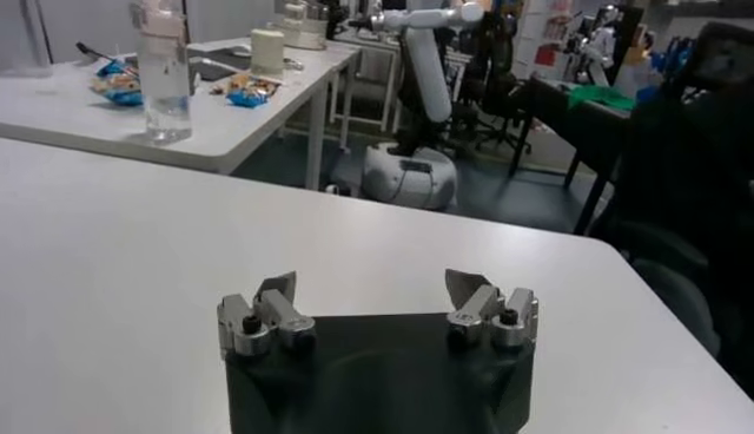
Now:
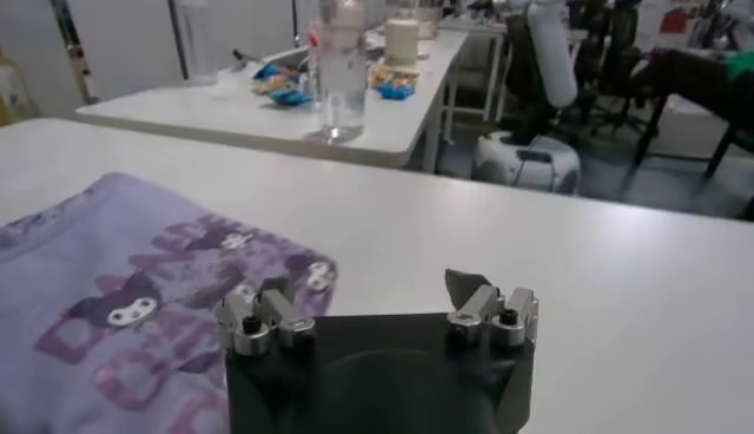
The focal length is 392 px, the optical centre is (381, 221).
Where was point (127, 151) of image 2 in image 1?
out of view
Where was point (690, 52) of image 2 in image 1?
[546, 82]
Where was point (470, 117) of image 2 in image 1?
[369, 127]
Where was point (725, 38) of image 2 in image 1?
[584, 73]
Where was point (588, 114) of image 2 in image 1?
[474, 130]
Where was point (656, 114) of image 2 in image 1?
[523, 134]
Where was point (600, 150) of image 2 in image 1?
[483, 162]
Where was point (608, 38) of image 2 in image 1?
[489, 64]
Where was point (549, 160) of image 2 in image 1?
[428, 171]
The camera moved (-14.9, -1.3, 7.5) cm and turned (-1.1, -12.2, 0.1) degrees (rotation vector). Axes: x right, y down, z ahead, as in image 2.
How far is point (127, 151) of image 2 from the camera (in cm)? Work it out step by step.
Same point in image 1: out of view, so can't triangulate
Depth ≈ 52.0 cm
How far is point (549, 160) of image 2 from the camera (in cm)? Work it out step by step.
Same point in image 1: (428, 171)
Lens distortion: small
Corrected for the turn = (428, 171) rotated by (1.1, 12.2, -0.1) degrees = (516, 160)
Disparity in x = 516 − 549 = -33 px
Pixels from centre = 516 − 381 = 135 px
Depth = (focal length × move right − pixels from centre × move ahead) ÷ disparity = (392 × (-14.9) − 135 × 7.5) ÷ (-33) = (-5840.8 − 1012.5) ÷ (-33) = -6853.3 ÷ (-33) = 207.7 cm
